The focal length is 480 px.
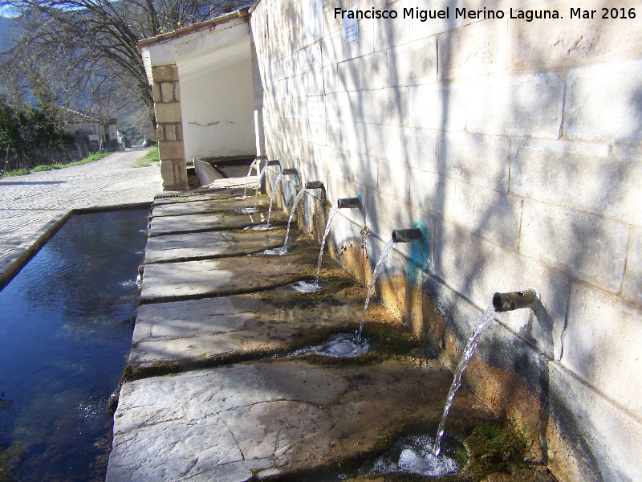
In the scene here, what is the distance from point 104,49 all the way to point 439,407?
18.3 m

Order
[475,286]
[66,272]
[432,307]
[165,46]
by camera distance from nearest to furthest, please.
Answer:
[475,286] → [432,307] → [66,272] → [165,46]

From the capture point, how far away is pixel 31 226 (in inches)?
302

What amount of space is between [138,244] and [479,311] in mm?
5172

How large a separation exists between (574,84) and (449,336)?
1.38 m

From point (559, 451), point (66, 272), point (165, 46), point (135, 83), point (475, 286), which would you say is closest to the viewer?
point (559, 451)

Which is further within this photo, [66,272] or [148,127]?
[148,127]

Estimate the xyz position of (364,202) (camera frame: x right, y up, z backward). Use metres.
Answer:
(0.33, 0.29, -3.62)

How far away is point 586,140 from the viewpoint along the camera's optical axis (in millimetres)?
1535

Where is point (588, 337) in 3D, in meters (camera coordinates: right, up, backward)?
(0.88, -0.32, -1.58)

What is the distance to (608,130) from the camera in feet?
4.75

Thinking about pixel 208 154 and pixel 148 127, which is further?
pixel 148 127

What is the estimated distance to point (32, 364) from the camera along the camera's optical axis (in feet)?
10.9

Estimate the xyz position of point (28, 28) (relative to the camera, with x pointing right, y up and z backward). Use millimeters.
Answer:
(-9496, 6891, -15711)

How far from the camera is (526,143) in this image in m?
1.82

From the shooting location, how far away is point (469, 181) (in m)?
2.23

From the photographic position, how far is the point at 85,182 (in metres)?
13.3

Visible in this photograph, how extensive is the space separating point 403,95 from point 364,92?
64cm

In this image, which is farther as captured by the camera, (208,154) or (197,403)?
(208,154)

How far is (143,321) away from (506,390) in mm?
2323

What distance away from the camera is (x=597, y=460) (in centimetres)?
157

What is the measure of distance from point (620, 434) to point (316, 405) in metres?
1.25

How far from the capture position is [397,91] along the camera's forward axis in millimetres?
2875
